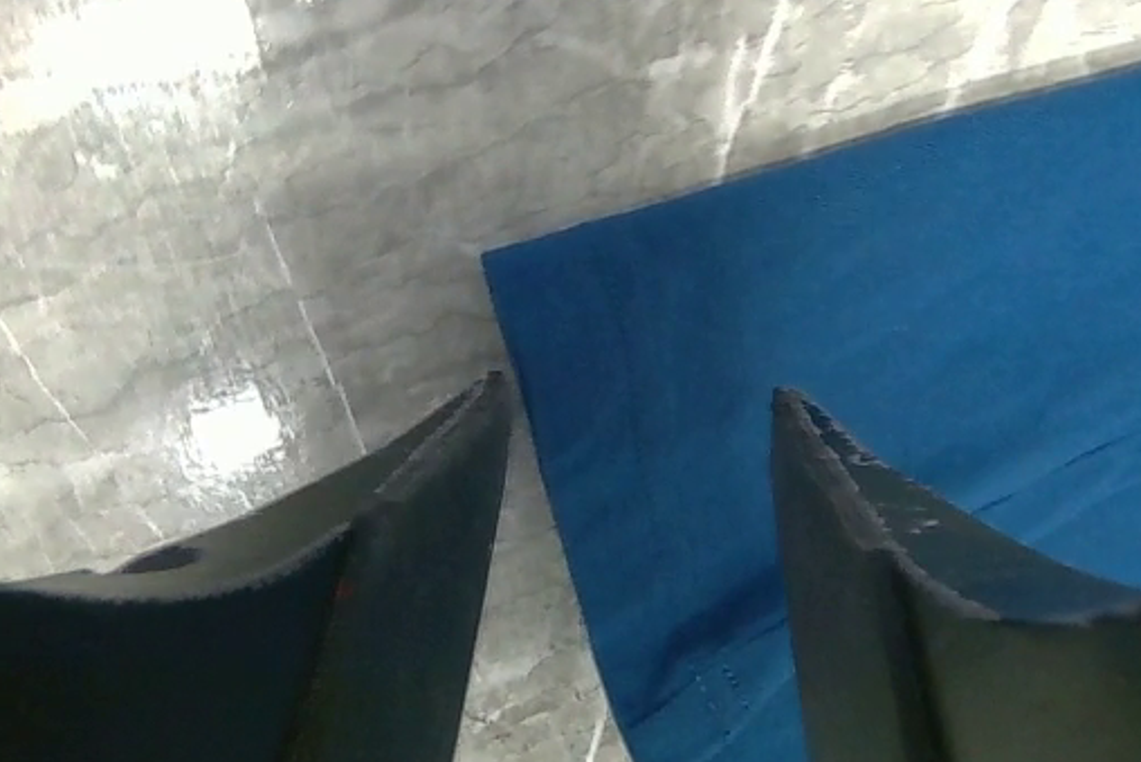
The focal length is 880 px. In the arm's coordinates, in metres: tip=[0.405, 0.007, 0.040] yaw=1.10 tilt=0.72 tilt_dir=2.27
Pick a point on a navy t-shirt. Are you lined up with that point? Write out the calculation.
Navy t-shirt: at (1036, 273)
Going straight down, the gripper lands at: (603, 363)
Gap right in the picture ≈ 0.100 m
Gap up in the picture ≈ 0.013 m
Picture right, in the arm's axes = (cos(yaw), sin(yaw)) = (cos(1.10), sin(1.10)) = (0.454, 0.891)
Picture up, in the arm's axes = (-sin(yaw), cos(yaw)) = (-0.891, 0.454)
Move = gap right · picture right + gap up · picture up = 0.100 · (0.454, 0.891) + 0.013 · (-0.891, 0.454) = (0.034, 0.095) m
Goal = tip + move = (0.405, 0.007) + (0.034, 0.095) = (0.439, 0.102) m
Distance to move = √(0.034² + 0.095²) = 0.101 m
Lined up (within 0.02 m)? 0.101 ≥ 0.02, so no
